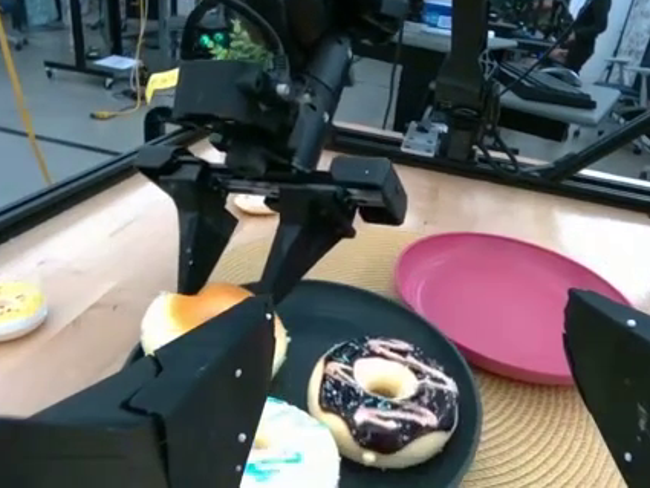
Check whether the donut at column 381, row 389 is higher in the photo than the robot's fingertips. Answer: No.
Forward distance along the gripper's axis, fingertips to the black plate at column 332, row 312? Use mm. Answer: It's 216 mm.
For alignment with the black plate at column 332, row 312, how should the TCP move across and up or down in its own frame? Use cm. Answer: Move the gripper 4 cm left and 13 cm down.
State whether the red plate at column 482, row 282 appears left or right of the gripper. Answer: Right.
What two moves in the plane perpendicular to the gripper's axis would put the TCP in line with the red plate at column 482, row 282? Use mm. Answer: Aligning the claw with the red plate at column 482, row 282 in the gripper frame takes 89 mm right and 150 mm down.
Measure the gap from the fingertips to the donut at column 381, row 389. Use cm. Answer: It's 18 cm.
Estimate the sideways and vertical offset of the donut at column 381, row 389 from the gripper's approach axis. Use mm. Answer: In the gripper's own frame, pointing the fingers straight at the donut at column 381, row 389 calls for a shift of 4 mm left and 125 mm down.
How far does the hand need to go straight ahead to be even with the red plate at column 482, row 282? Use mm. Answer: Looks like 300 mm.
